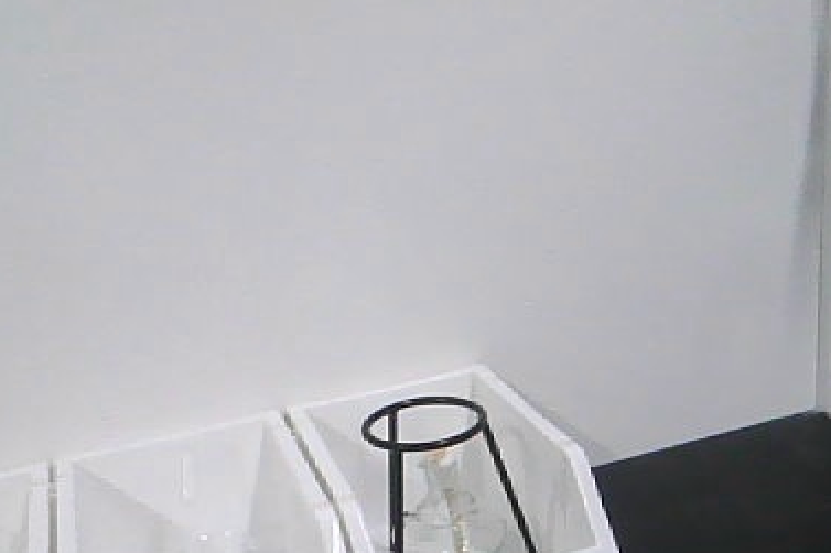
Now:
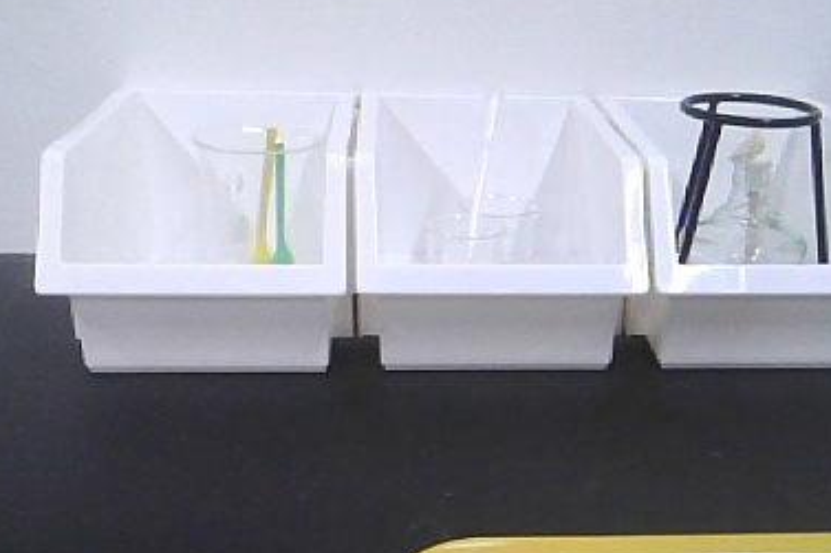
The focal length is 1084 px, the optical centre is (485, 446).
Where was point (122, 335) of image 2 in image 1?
out of view
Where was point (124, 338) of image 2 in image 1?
out of view
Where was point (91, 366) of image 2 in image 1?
out of view
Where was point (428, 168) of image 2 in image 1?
[139, 511]
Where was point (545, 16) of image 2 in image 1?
[219, 352]
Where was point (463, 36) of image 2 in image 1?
[144, 387]
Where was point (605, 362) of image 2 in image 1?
out of view
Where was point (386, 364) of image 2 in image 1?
out of view
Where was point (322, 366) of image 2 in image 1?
out of view
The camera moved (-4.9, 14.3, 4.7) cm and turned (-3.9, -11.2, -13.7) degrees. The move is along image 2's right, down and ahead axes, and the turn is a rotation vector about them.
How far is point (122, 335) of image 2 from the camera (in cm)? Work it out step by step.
Same point in image 1: out of view, so can't triangulate
Depth ≈ 56.9 cm
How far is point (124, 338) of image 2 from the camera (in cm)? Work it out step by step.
Same point in image 1: out of view, so can't triangulate
Depth ≈ 57.0 cm
